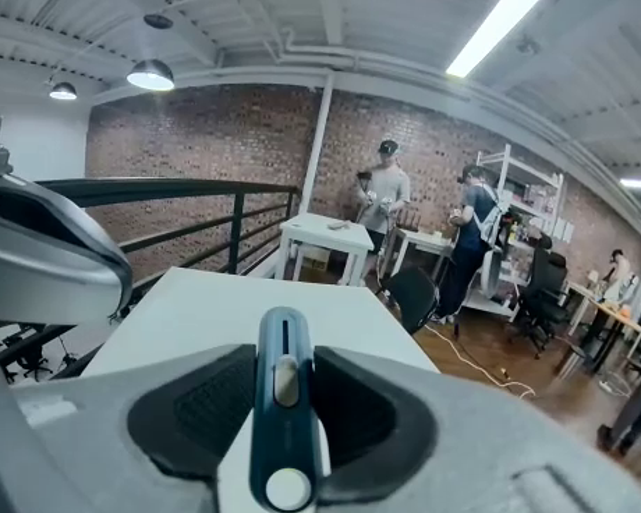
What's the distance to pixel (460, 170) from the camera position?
About 2.50 metres.
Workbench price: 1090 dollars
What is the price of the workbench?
1090 dollars
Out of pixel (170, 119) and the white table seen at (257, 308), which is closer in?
That's the white table seen at (257, 308).
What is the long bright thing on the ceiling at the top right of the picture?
A ceiling light.
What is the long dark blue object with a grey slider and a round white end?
It looks like a utility knife.
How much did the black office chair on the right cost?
Can't tell from the photo.
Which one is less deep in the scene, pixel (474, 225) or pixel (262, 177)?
Pixel (474, 225), I think.
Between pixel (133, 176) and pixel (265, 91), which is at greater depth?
Pixel (133, 176).
